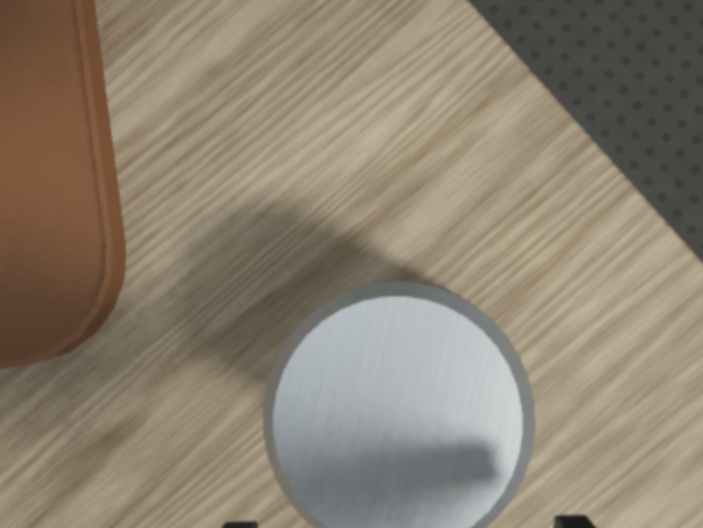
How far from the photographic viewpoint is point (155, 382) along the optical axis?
29.6 centimetres

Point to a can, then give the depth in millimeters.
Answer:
(399, 420), 172 millimeters

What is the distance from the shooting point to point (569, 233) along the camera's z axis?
273 millimetres

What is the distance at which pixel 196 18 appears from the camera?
299 mm

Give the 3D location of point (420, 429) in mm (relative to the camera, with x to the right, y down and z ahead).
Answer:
(18, 44, 171)

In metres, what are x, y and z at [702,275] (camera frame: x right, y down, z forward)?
(0.150, 0.005, 0.265)

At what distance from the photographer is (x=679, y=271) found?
0.266 meters

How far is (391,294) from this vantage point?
174mm

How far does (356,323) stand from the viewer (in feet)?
0.571

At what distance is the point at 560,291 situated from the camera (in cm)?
27.3

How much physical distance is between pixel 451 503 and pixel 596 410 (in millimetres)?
127

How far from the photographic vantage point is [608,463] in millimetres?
268
